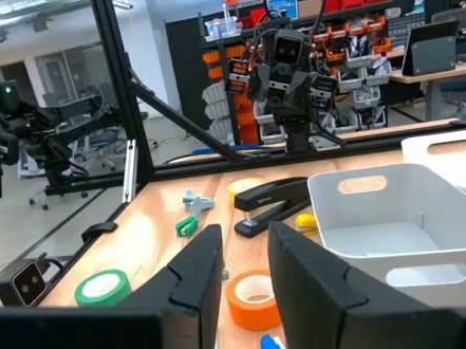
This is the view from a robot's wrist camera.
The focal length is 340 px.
How far from the tips of my gripper is the green tape at (x=105, y=288)? A rough figure will do. Say it as you would aloud. -> thirty-three centimetres
